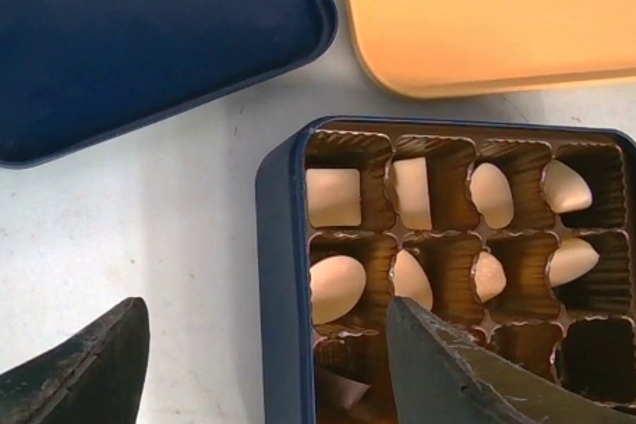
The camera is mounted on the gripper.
Say whether the yellow tray at (594, 13) is left of the gripper. Return a boolean.
False
How far is the yellow tray at (594, 13) beyond where the jaws currently end, along the gripper axis in centimetres? A rough figure will do.
26 centimeters.
